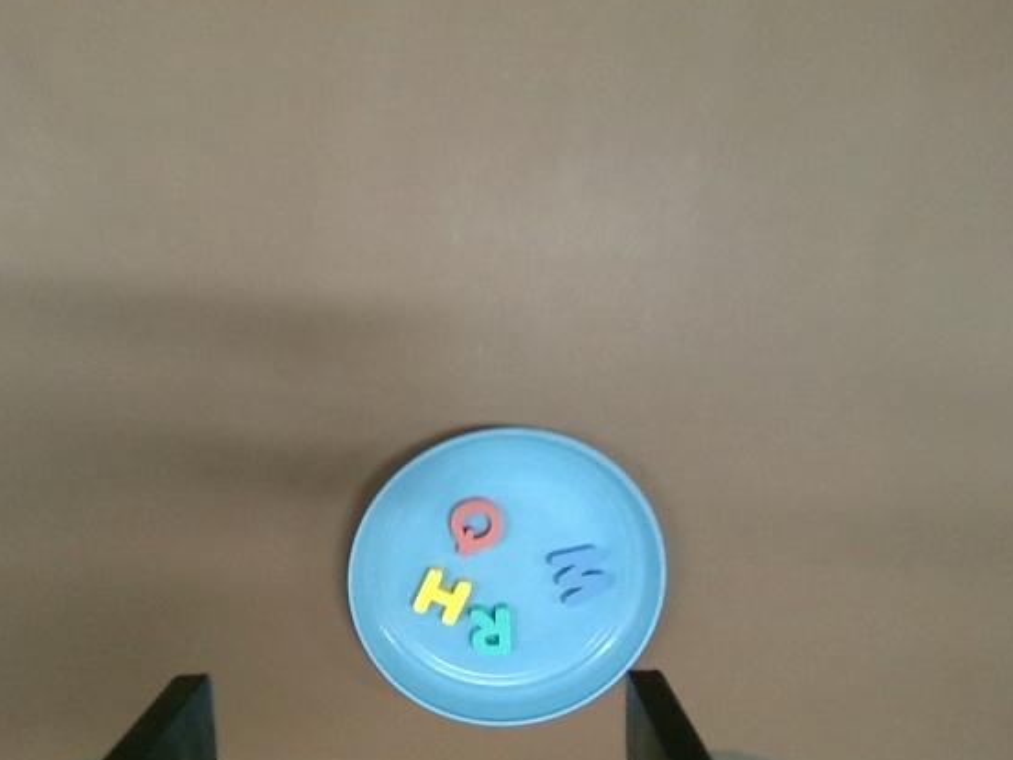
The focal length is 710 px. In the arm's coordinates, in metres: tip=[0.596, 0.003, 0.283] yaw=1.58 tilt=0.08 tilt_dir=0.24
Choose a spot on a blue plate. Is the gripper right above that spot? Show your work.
Blue plate: at (507, 557)
Going straight down, the gripper lands at: (438, 432)
Gap right in the picture ≈ 0.043 m
Gap up in the picture ≈ -0.081 m
Picture right, in the arm's axes = (cos(yaw), sin(yaw)) = (cos(1.58), sin(1.58)) = (-0.009, 1.000)
Picture up, in the arm's axes = (-sin(yaw), cos(yaw)) = (-1.000, -0.009)
Move = gap right × picture right + gap up × picture up = 0.043 × (-0.009, 1.000) + (-0.081) × (-1.000, -0.009) = (0.081, 0.044) m
Target = tip + move = (0.596, 0.003) + (0.081, 0.044) = (0.677, 0.047) m
Length of the move = √(0.081² + 0.044²) = 0.092 m
Lined up (within 0.02 m)? 0.092 ≥ 0.02, so no
